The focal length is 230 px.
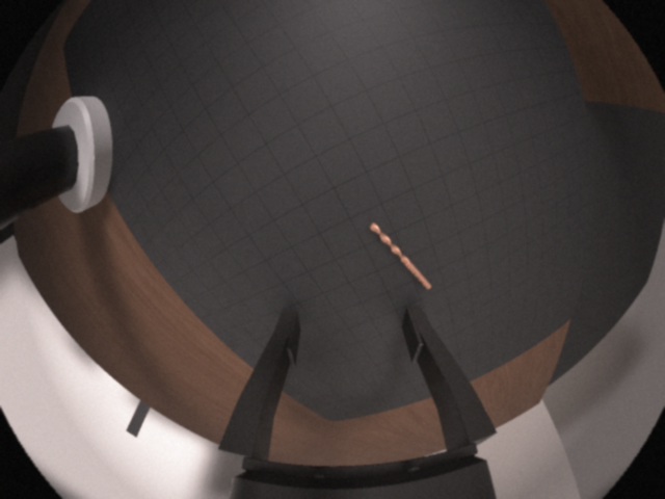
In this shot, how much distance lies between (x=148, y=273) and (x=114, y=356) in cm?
28.0

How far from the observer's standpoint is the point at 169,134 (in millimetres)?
94

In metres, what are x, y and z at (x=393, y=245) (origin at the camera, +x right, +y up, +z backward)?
(0.033, 0.002, -0.122)

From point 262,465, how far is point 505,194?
183 mm

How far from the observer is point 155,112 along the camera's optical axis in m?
0.087

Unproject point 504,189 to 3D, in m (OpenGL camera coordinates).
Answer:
(0.102, 0.036, -0.106)

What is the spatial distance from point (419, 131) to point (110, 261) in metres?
0.253

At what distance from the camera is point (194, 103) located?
0.087m

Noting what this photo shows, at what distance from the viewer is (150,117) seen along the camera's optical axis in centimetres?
8.8

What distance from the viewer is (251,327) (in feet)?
0.518

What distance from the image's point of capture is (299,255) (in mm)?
128

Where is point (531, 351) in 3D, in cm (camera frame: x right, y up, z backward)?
(25.0, -12.9, -18.9)

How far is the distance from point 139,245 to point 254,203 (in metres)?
0.105

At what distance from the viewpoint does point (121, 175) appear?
0.102 m

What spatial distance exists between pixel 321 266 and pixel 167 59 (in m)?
0.157

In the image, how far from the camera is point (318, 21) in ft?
0.229

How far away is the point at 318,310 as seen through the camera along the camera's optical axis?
5.79 inches
